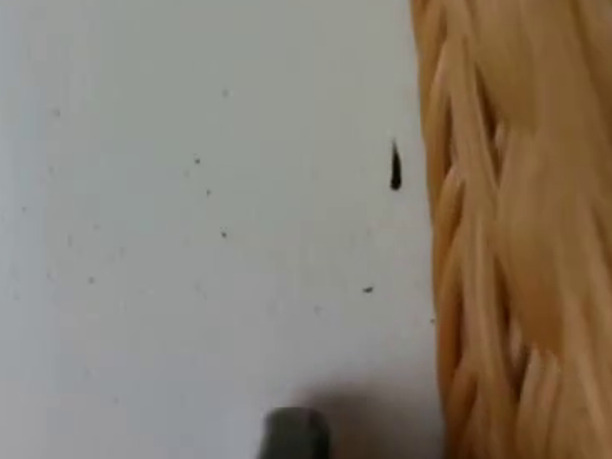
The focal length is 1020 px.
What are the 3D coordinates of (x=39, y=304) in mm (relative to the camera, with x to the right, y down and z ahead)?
(-30, 8, 114)

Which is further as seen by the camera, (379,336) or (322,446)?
(379,336)

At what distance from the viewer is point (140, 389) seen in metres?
0.119

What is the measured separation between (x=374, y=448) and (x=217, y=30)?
56 millimetres

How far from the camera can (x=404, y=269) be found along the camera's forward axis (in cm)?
13.4

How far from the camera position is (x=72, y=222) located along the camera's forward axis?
4.54 inches

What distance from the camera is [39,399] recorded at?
0.115m

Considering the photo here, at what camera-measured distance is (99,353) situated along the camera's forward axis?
0.384 ft

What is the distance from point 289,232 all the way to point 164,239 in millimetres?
16

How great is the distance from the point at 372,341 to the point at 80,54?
53 mm

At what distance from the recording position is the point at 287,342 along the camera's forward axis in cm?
12.8

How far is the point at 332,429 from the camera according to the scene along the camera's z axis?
131mm

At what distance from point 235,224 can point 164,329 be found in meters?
0.015

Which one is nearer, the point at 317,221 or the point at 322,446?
the point at 322,446

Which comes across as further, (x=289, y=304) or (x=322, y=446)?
(x=289, y=304)

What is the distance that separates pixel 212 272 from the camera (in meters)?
0.122

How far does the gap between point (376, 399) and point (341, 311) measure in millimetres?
12

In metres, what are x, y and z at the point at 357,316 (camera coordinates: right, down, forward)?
(0.007, 0.011, 0.134)

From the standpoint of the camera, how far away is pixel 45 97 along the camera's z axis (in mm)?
115

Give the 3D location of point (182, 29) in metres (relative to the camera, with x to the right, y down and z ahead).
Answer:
(-0.015, -0.024, 0.119)
